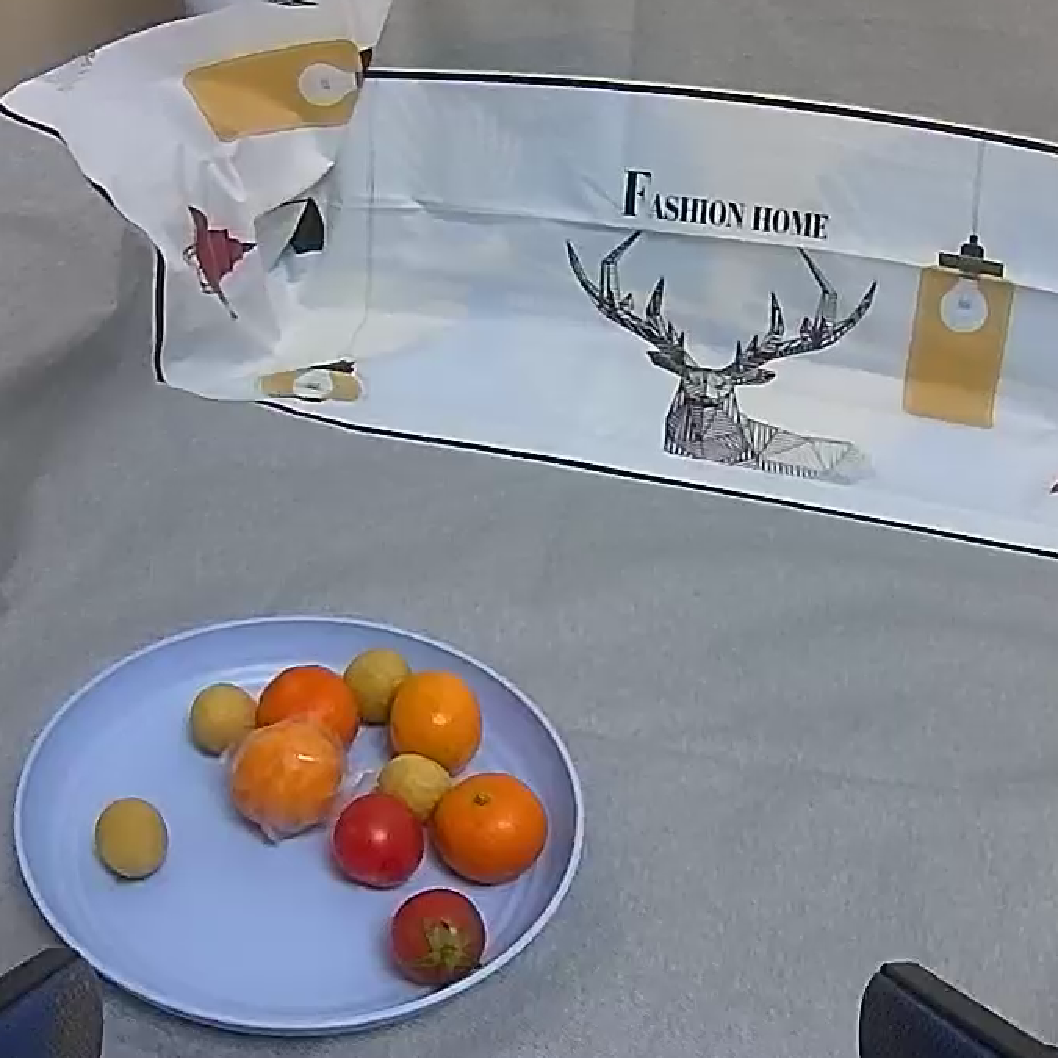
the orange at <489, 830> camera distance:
38.6 cm.
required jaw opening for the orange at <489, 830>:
3.7 cm.
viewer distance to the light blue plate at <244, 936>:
37.1 cm.
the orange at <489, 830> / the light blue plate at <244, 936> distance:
8.7 cm.
